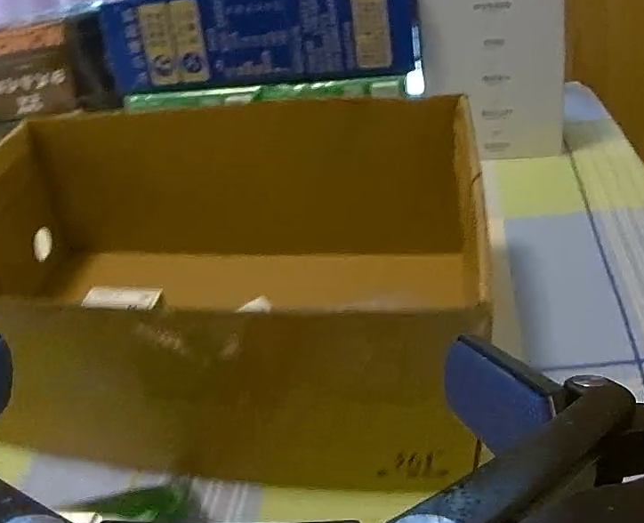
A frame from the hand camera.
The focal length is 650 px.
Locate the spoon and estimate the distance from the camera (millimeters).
I can't spot any spoon.
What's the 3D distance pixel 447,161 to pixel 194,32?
approximately 259 millimeters
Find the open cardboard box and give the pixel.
320,366
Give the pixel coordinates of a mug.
I don't see the mug anywhere in the frame.
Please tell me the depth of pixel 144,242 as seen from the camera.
approximately 525 millimeters
